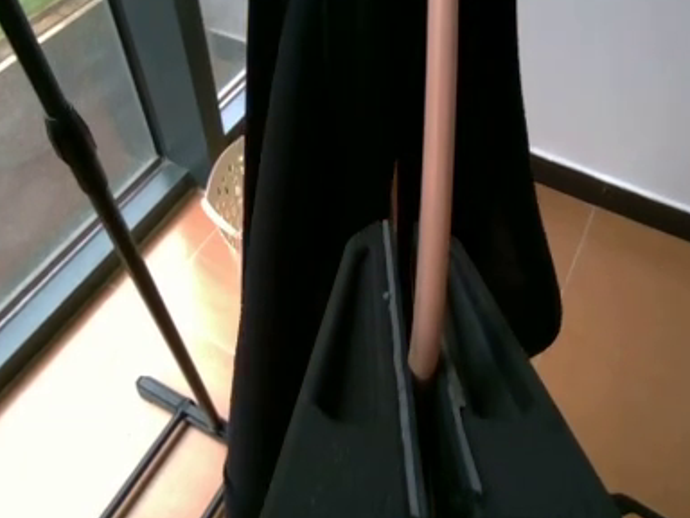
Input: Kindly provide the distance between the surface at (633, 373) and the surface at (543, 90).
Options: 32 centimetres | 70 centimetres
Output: 70 centimetres
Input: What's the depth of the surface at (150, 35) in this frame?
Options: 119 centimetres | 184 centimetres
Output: 119 centimetres
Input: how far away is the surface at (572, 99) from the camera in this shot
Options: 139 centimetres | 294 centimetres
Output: 139 centimetres
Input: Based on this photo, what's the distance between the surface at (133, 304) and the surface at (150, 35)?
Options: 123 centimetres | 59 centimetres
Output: 59 centimetres
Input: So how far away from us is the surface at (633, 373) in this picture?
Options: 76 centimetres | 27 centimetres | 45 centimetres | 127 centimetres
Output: 127 centimetres
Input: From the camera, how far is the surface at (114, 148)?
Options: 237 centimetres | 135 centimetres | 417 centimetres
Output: 135 centimetres
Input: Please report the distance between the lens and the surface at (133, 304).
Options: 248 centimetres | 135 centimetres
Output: 135 centimetres
